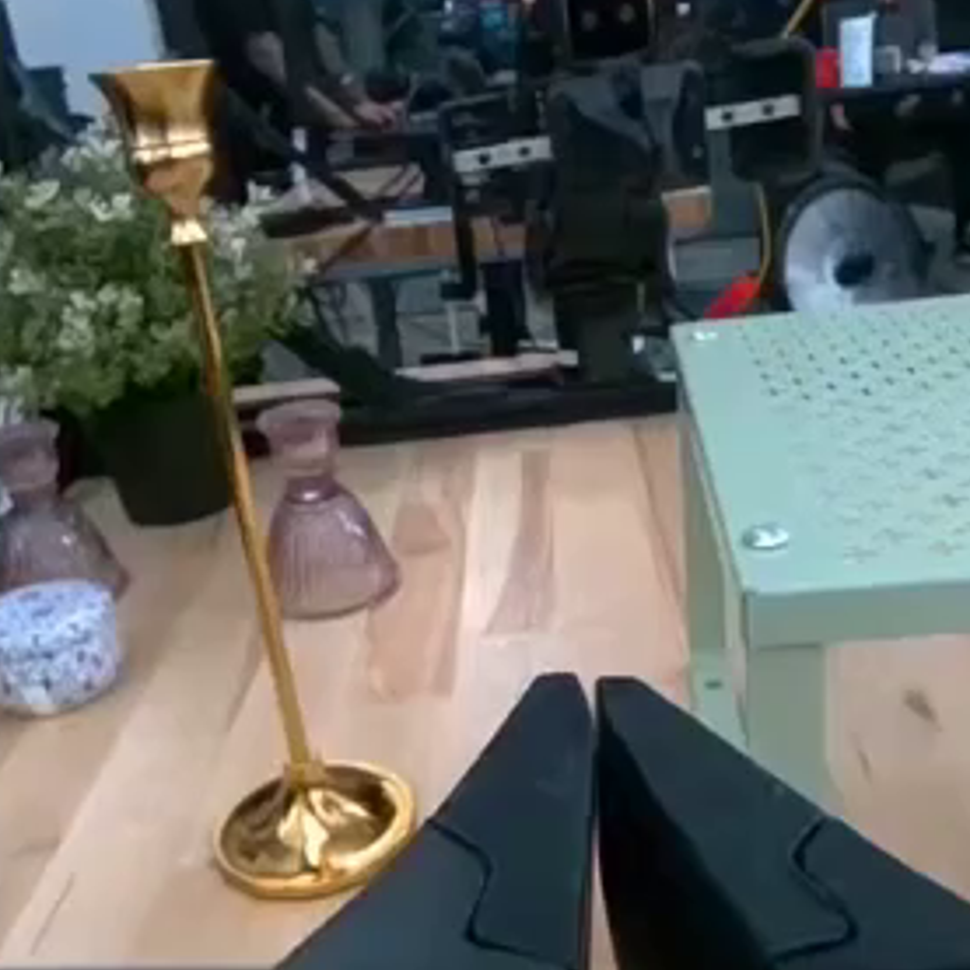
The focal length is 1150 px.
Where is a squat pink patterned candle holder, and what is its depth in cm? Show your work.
Position in the image: (334, 562)
Endpoints: (287, 403), (347, 612)
Size in pixels = sqrt((347 - 287)^2 + (612 - 403)^2) = 217 px
Physical size ≈ 10.1 cm
Distance from the camera = focal length * physical size / size in pixels = 1150 * 10.1 / 217 = 53.5 cm
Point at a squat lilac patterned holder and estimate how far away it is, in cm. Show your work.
Position in the image: (43, 632)
Endpoints: (31, 586), (56, 713)
Size in pixels = sqrt((56 - 31)^2 + (713 - 586)^2) = 129 px
Physical size ≈ 5.6 cm
Distance from the camera = focal length * physical size / size in pixels = 1150 * 5.6 / 129 = 49.9 cm
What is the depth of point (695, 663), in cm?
44.9
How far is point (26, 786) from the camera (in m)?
0.432
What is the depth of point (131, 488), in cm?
66.1
